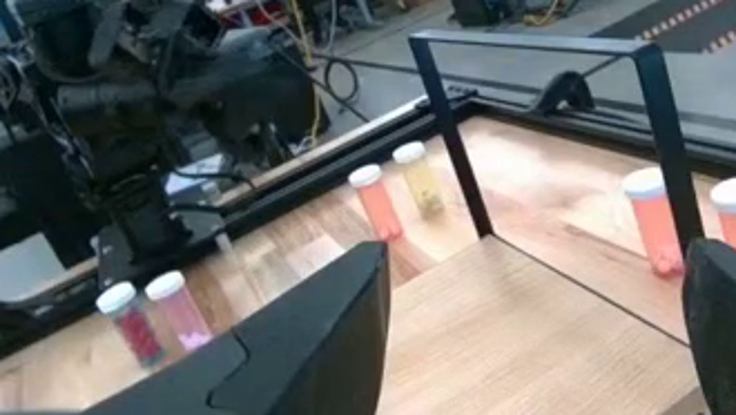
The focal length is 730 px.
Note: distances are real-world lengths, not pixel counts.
Operator: Based on this photo, what's the distance between pixel column 433, row 181 and pixel column 389, row 25?
Robot: 424.7 cm.
Operator: Based on this photo, what's the distance between pixel column 436, row 389 and pixel column 728, row 317?
Robot: 27.9 cm.
Operator: Based on this photo, what's the distance between pixel column 288, row 195 and pixel column 382, row 157?
Robot: 11.6 cm.
Operator: For this image, determine the depth of pixel column 728, row 317.
Robot: 8.5 cm.
Operator: What is the depth value of pixel column 293, row 344?
Robot: 7.5 cm.
Operator: Depth reading at pixel column 389, row 25?
Robot: 477.1 cm.
